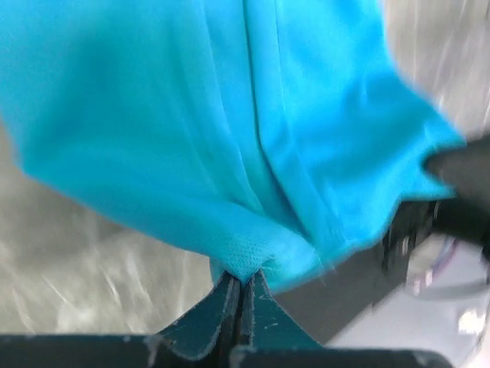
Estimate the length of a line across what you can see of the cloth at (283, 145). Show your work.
True size ~ 21.0 cm
Opposite edges: (13, 145), (447, 145)
Size in pixels = 447 - 13 = 434 px
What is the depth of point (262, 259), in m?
0.142
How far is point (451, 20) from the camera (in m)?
0.323
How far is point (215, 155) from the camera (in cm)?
19.2
